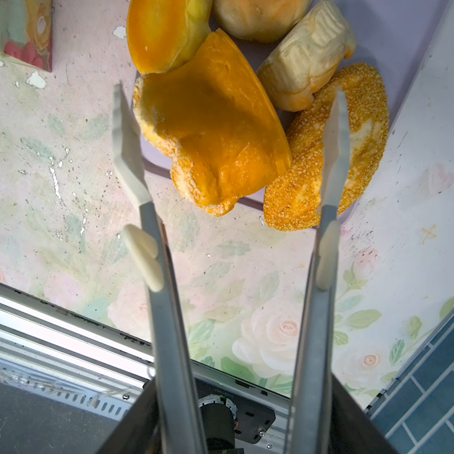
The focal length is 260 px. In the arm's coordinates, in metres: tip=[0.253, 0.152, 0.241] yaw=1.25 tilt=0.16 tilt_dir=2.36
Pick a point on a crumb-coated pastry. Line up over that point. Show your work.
Crumb-coated pastry: pixel (206, 115)
Going straight down, the gripper lands at: (222, 218)
Error right in the image ≈ -0.011 m
Error up in the image ≈ 0.096 m
Image right, in the arm's axes = (cos(yaw), sin(yaw)) = (cos(1.25), sin(1.25)) = (0.315, 0.949)
Image up, in the arm's axes = (-sin(yaw), cos(yaw)) = (-0.949, 0.315)
Move = error right × image right + error up × image up = -0.011 × (0.315, 0.949) + 0.096 × (-0.949, 0.315) = (-0.095, 0.020) m
Goal = tip + move = (0.253, 0.152) + (-0.095, 0.020) = (0.158, 0.172) m
Distance to move = √((-0.095)² + 0.020²) = 0.097 m
Lined up to begin with (within 0.02 m)? 0.097 ≥ 0.02, so no
